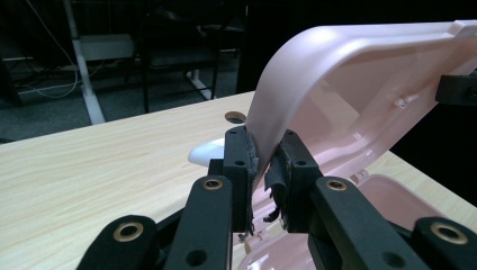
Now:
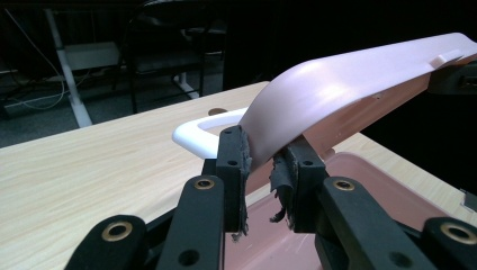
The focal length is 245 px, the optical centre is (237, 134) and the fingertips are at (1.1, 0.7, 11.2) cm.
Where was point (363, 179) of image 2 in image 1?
[393, 202]
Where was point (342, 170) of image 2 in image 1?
[374, 193]
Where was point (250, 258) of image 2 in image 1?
out of view
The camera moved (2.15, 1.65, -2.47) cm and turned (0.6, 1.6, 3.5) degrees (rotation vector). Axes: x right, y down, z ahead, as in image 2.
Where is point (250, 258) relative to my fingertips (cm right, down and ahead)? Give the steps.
Same point in image 1: out of view, so can't triangulate
Depth by eye ≈ 29.4 cm
Right of the camera = (x − centre x) × depth / focal length = (250 − 237) × 29.4 / 245 = 1.6 cm
Down from the camera = (y − centre y) × depth / focal length = (258 − 134) × 29.4 / 245 = 14.9 cm
Offset = (right, down, depth) − fingertips = (1.6, 14.9, 29.4) − (1.1, 0.7, 11.2) = (0.5, 14.2, 18.2) cm
Between the fingers? no
